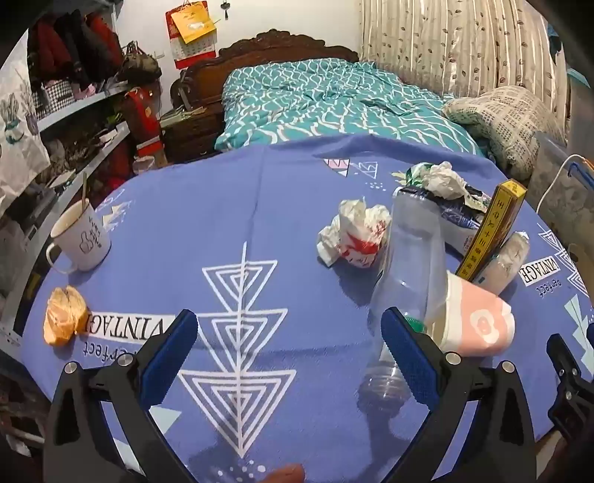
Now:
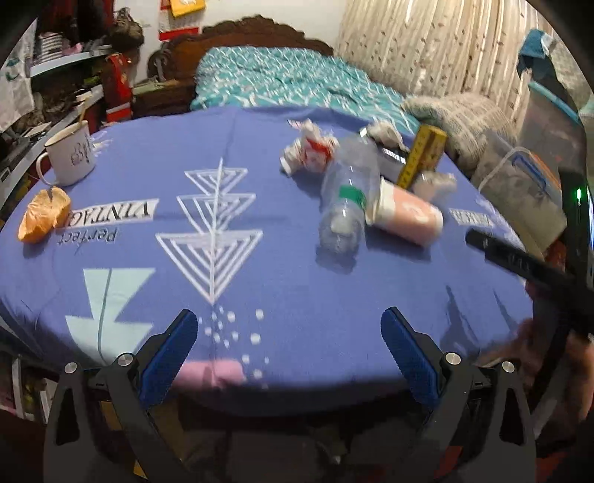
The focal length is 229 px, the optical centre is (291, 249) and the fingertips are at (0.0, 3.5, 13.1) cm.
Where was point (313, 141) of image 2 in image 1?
[357, 238]
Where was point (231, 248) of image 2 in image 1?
[259, 394]
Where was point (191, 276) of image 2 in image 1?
[218, 424]
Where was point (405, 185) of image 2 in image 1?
[474, 265]
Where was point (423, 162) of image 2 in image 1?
[498, 237]
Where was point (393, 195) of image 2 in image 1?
[460, 303]
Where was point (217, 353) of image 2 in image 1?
out of view
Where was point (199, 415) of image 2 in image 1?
out of view
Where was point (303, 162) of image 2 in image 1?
[345, 255]
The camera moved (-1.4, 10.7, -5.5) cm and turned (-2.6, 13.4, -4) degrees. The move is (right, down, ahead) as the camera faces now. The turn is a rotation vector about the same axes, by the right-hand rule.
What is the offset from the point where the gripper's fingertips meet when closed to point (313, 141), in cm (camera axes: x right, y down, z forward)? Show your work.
Match in image 1: (357, 238)
Lens distortion: too large to triangulate
Depth: about 23.6 cm
Right of the camera: about 2.5 cm
Down from the camera: about -12.2 cm
Offset = (right, down, depth) - fingertips = (2.5, -12.2, 23.6) - (0.0, 3.5, 13.1) = (2.5, -15.7, 10.5) cm
If I closed now, would that point be between the fingertips? no
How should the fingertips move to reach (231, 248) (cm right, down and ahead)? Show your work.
Match in image 1: (259, 394)
Lens distortion: too large to triangulate
Depth: about 20.4 cm
Right of the camera: about -5.5 cm
Down from the camera: about -0.2 cm
Offset = (right, down, depth) - fingertips = (-5.5, -0.2, 20.4) - (0.0, 3.5, 13.1) = (-5.5, -3.7, 7.3) cm
If I closed now, would that point be between the fingertips? no
